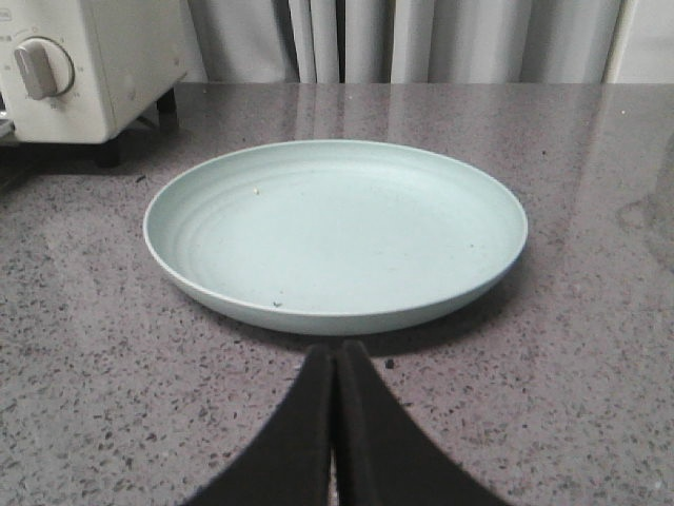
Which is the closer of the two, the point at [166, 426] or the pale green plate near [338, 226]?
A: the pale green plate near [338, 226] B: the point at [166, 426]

B

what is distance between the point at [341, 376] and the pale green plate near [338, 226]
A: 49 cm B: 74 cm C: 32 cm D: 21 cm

D

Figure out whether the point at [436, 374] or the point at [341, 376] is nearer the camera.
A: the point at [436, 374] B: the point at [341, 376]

B

